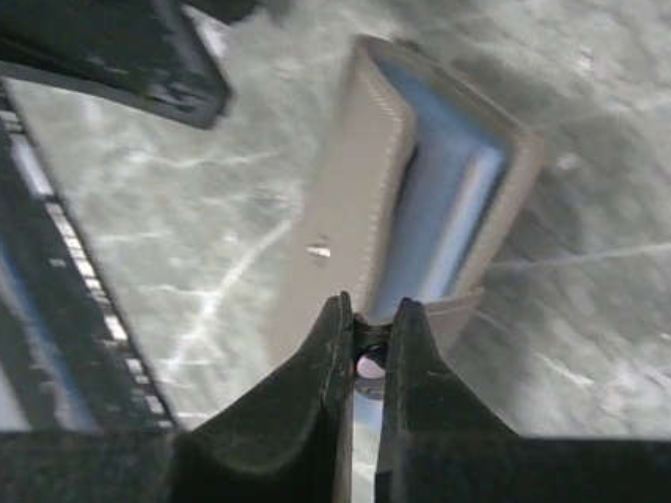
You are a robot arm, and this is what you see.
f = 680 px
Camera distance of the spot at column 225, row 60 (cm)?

26.0

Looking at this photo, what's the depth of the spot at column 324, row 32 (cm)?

23.1

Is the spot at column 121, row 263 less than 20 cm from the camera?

no

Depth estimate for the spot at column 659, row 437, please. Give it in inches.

7.5

